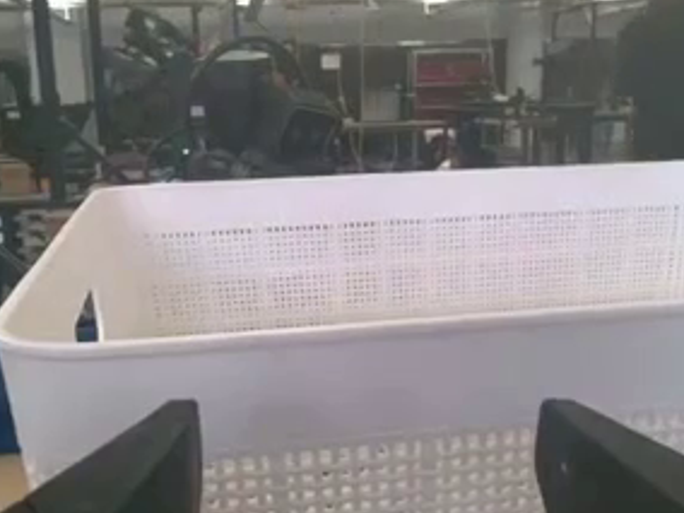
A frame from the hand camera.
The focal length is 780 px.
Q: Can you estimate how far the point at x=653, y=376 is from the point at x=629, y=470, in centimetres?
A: About 10.0 centimetres.
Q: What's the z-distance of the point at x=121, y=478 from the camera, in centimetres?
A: About 7.8 centimetres.
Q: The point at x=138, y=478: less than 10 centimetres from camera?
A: Yes.
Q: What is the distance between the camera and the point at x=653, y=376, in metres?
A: About 0.175 metres.
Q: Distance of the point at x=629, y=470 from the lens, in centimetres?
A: About 8.2 centimetres.
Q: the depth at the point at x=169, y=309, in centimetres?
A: About 43.9 centimetres.
